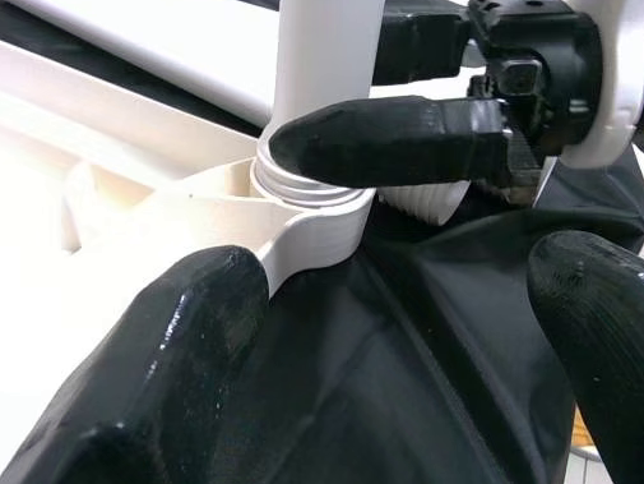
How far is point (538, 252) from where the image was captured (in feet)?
0.310

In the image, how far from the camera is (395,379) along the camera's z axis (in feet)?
0.568

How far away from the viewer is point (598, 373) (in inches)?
2.88

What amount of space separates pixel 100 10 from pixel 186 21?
51 millimetres

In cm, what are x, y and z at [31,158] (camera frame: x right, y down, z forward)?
(-12.4, -3.6, 22.4)

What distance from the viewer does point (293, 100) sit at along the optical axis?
0.182 m

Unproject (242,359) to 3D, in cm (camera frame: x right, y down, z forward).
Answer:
(-1.4, 2.0, 9.1)

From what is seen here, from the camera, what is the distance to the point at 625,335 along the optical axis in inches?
2.65

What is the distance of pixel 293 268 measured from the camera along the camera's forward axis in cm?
19.4

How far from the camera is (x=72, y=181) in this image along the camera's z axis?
20.6cm

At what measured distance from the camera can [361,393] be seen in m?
0.168

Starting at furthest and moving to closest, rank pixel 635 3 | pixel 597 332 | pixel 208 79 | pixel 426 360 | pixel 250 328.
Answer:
pixel 208 79
pixel 426 360
pixel 635 3
pixel 250 328
pixel 597 332

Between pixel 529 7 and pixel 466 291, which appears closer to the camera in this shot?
pixel 529 7

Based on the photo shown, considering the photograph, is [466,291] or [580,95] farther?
[466,291]

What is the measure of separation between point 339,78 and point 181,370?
5.16 inches

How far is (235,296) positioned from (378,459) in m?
0.092

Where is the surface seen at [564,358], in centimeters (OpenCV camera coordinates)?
(4.1, 2.0, 8.5)

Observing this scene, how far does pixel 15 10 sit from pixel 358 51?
11.46 inches

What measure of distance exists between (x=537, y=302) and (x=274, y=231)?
3.92 inches

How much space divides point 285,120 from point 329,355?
87 mm

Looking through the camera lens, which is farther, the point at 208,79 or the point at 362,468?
the point at 208,79

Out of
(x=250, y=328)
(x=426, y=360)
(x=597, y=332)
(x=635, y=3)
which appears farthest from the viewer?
(x=426, y=360)

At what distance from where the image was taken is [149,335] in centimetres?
6.6
